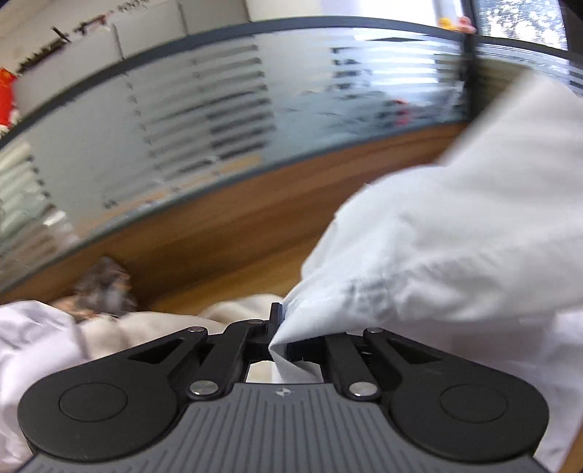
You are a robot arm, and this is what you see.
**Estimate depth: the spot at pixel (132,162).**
309 mm

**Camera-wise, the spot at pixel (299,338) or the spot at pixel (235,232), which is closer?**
The spot at pixel (299,338)

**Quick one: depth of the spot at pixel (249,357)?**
92 mm

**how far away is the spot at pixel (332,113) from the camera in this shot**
384 mm

